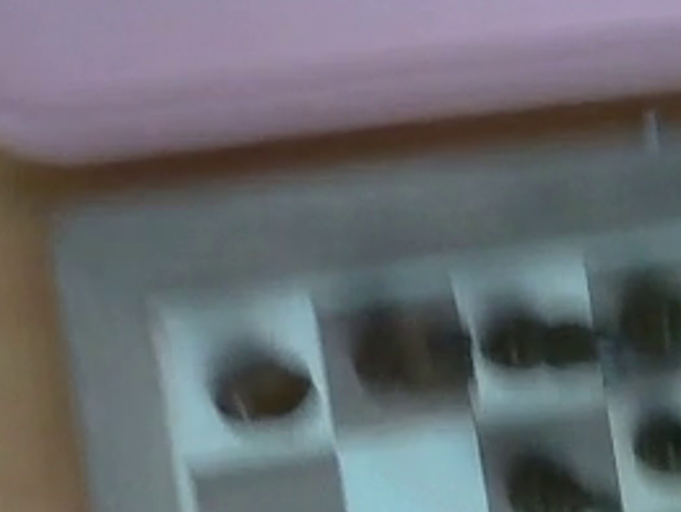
(1) How far from the camera would you say the spot at pixel [482, 370] is?
Solution: The estimated depth of the spot at pixel [482, 370] from the camera is 21.8 centimetres.
(2) Could you check if the spot at pixel [645, 448] is closer to the camera than 30 centimetres? (yes/no)
Solution: Yes.
(3) What's the distance to the spot at pixel [651, 339] from the camera position?
Solution: The range from the camera to the spot at pixel [651, 339] is 22.0 centimetres.
